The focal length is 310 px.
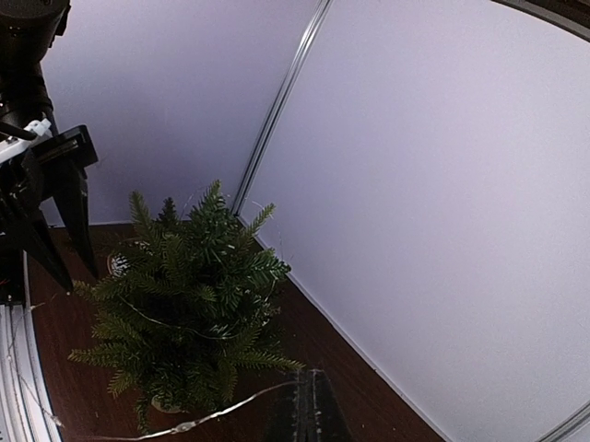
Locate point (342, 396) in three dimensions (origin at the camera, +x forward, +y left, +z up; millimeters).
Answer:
(630, -98, -405)

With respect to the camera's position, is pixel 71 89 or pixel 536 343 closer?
pixel 536 343

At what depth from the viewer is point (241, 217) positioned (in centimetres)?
114.4

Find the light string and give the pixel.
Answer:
(212, 414)

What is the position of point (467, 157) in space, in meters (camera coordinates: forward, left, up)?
(0.603, -0.365, 0.132)

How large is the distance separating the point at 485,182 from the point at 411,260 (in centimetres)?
25.1

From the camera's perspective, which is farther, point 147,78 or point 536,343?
point 147,78

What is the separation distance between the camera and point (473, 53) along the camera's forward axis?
56.1cm

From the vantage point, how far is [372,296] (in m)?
0.78

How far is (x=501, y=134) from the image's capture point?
547 mm

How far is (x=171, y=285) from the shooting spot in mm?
281

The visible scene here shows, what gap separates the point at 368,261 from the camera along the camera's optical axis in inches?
31.14

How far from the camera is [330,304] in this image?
0.88 meters

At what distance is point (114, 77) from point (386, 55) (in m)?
0.68

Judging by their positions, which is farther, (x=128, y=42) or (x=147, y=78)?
(x=147, y=78)

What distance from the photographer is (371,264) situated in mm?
786

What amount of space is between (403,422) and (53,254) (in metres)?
0.77

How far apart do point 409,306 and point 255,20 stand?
863 mm
